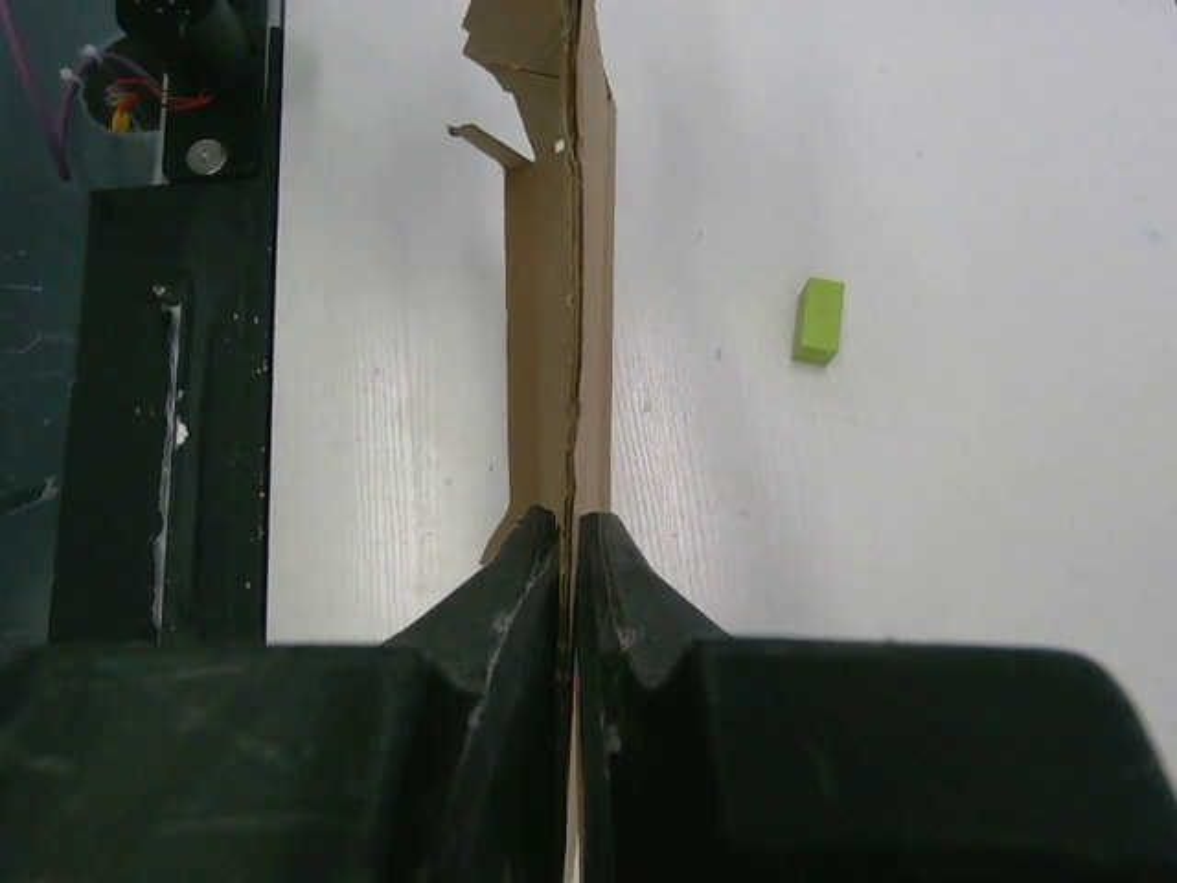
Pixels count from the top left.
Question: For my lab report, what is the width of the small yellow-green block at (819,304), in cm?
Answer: About 2.9 centimeters, judging by the image.

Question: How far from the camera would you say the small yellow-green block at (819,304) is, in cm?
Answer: It's 46.9 centimeters away.

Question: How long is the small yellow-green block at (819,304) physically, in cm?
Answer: Estimated 5.6 centimeters.

